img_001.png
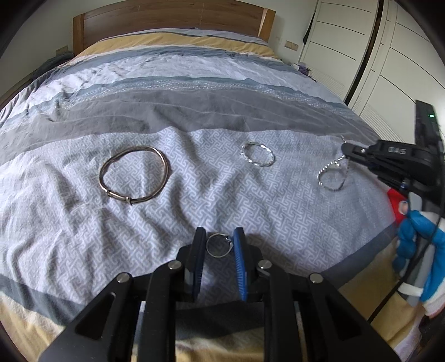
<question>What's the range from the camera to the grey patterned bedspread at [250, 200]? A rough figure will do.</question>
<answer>148 millimeters</answer>
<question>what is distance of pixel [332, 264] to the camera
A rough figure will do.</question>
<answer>119 millimeters</answer>
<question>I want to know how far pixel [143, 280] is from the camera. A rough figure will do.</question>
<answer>65 millimeters</answer>
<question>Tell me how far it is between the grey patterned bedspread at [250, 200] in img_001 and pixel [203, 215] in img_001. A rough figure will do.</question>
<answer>44 millimeters</answer>
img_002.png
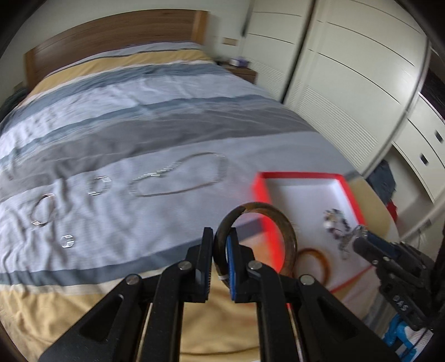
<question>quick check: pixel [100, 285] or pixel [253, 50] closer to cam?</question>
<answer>pixel [100, 285]</answer>
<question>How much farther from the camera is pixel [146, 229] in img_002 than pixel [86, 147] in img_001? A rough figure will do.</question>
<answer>63 millimeters</answer>
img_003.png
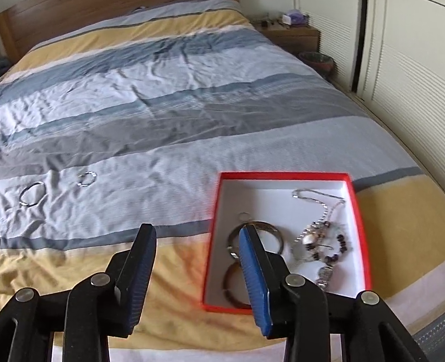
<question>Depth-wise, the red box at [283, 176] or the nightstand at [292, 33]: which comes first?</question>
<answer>the red box</answer>
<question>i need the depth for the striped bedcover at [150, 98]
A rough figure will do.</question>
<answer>670 millimeters</answer>
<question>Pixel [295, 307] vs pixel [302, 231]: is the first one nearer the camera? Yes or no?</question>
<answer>yes</answer>
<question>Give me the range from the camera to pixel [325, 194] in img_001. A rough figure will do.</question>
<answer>167 millimeters</answer>
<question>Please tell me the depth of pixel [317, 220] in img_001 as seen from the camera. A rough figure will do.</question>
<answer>145 millimeters</answer>
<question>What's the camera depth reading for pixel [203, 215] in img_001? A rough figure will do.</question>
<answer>132 millimeters</answer>
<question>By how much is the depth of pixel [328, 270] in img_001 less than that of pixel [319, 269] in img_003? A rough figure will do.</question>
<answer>200 millimeters</answer>
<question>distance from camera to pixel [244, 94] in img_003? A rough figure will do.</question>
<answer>648 millimeters</answer>
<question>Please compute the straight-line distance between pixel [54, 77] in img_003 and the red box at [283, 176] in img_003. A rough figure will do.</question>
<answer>1114 millimeters</answer>
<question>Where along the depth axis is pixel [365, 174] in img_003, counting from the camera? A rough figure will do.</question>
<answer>418 millimeters</answer>
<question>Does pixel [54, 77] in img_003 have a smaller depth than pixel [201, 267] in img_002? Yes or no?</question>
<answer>no</answer>
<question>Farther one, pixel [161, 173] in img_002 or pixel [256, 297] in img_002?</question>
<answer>pixel [161, 173] in img_002</answer>
